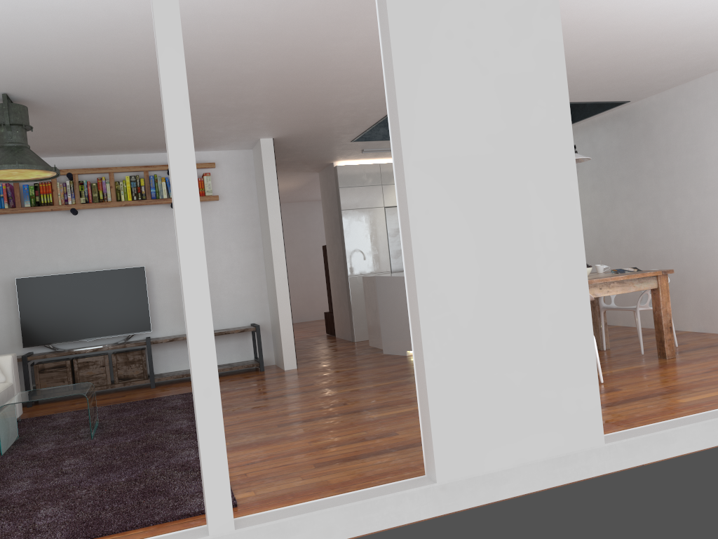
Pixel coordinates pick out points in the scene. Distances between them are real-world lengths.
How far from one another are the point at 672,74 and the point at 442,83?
4.37 metres

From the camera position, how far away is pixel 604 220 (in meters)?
7.48

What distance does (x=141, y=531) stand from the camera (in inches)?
105

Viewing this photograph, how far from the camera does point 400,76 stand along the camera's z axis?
2.39 meters

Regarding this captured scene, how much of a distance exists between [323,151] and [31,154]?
12.8 feet

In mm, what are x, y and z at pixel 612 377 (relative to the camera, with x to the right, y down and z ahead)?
(1900, 812, 4661)

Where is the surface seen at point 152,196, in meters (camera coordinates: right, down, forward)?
(-2.21, -0.78, 6.65)

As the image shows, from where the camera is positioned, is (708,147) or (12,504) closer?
(12,504)

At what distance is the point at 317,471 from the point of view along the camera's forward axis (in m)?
3.21

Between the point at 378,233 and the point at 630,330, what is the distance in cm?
347

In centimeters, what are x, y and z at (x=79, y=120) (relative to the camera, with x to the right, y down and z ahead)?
(-236, -126, 526)

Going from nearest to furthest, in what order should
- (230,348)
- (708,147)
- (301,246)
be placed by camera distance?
1. (708,147)
2. (230,348)
3. (301,246)

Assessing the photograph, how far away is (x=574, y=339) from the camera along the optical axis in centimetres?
261

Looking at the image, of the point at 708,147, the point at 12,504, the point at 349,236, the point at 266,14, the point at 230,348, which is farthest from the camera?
the point at 349,236

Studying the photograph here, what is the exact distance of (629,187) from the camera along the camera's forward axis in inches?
277

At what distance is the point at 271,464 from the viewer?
3402 millimetres

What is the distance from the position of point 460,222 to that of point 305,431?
2150 mm

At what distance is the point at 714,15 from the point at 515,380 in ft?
11.2

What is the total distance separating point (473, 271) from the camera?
2.47m

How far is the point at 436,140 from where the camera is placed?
2.43 m

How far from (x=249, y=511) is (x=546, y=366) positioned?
4.72ft

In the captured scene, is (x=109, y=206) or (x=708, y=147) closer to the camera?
(x=708, y=147)

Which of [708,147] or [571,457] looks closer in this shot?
[571,457]
